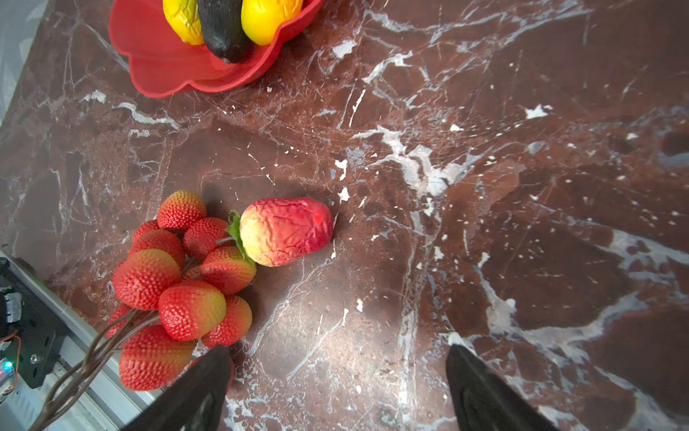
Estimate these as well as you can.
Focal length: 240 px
1. How much further along its pointing direction must the tool tip go to reach the level of the red scalloped fruit bowl seen at [168, 65]?
Roughly 0.222 metres.
2. The gripper must shift which way to line up with the red scalloped fruit bowl seen at [168, 65], left or right?
Left.
3. Relative to the gripper's current aim, how far over and up or down is the dark avocado seen at [230, 45]?
Left by 0.090 metres, up by 0.117 metres.
4. Teleop check: in the wrist view, should I jog up or down to line up with the red scalloped fruit bowl seen at [168, 65], and how far?
Up by 0.105 metres.
5. Ignoring left-right and up-down, how far ahead of the fingers along the tool axis is the dark avocado seen at [230, 45]?
Roughly 0.197 metres.
